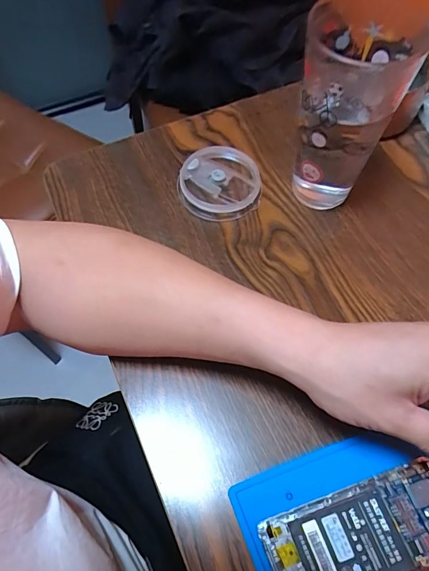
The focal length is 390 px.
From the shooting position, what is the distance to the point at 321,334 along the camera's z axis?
24.9cm

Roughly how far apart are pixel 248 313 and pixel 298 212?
0.623 feet

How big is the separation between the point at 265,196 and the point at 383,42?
0.480 feet

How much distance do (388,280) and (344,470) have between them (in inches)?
7.21

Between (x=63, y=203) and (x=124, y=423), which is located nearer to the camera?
(x=63, y=203)

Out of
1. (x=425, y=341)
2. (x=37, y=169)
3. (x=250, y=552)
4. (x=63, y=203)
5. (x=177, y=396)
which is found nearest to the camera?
(x=425, y=341)

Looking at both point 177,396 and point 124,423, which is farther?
point 124,423

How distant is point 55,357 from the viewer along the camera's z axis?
1107 mm

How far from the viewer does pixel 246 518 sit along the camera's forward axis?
10.11 inches

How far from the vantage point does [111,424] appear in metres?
0.493

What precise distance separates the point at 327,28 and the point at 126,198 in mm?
224

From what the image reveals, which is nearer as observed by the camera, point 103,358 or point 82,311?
point 82,311

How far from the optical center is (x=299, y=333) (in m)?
0.250

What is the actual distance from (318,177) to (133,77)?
0.752 metres

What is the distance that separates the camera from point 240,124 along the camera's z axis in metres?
0.483

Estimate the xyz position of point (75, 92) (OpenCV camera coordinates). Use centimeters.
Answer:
(-52.8, -70.1, 163.2)

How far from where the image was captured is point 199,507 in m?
0.261

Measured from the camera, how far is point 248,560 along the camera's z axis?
24.3 cm

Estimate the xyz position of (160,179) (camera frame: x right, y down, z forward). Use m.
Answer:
(-0.058, -0.105, 0.438)

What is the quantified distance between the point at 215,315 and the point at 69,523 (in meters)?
0.226

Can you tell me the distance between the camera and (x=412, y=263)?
37.8 cm

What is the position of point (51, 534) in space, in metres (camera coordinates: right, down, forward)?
(-0.137, 0.208, 0.287)

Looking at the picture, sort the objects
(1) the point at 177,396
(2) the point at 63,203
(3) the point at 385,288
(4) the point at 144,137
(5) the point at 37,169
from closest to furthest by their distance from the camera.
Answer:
(1) the point at 177,396, (3) the point at 385,288, (2) the point at 63,203, (4) the point at 144,137, (5) the point at 37,169
